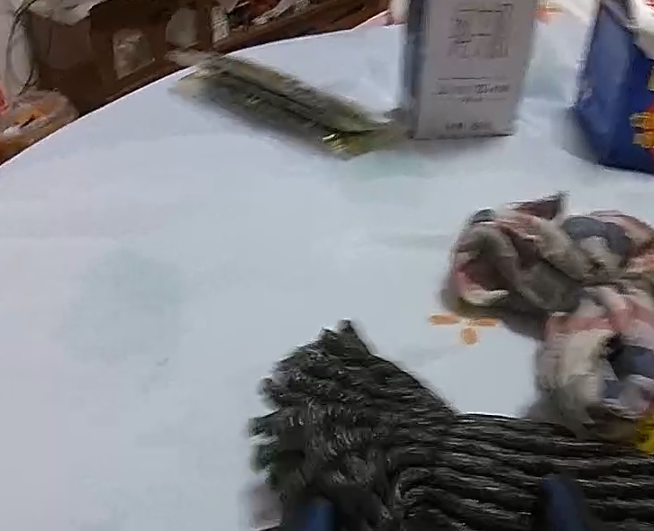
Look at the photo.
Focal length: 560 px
Quick one: depth of the flat dark packet at [284, 102]?
Answer:
25.6 centimeters
As seen in the photo, which lies farther from the camera: the pinkish-grey crumpled wad at [573, 295] or the spot at pixel [146, 79]?
Answer:
the spot at pixel [146, 79]
how far away is the spot at pixel [43, 316] from the camera in this shot
Answer:
18.2 centimeters
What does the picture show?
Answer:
A white-covered table holds a dark ribbed knitted item, a crumpled patterned cloth, a flat packet and some boxes or packages.
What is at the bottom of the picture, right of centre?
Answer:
It is a dark grey, ribbed item that looks knitted.
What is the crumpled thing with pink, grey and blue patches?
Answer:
A bunched-up patterned cloth
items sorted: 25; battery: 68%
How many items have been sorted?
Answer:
25 items
